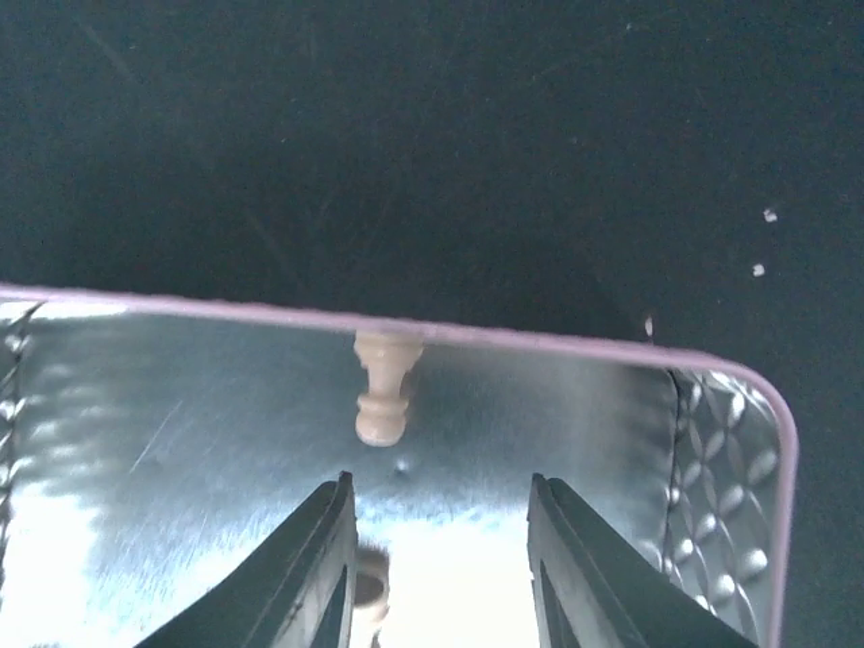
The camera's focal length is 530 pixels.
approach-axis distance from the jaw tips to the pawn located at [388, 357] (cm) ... 3
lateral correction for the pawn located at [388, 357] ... left
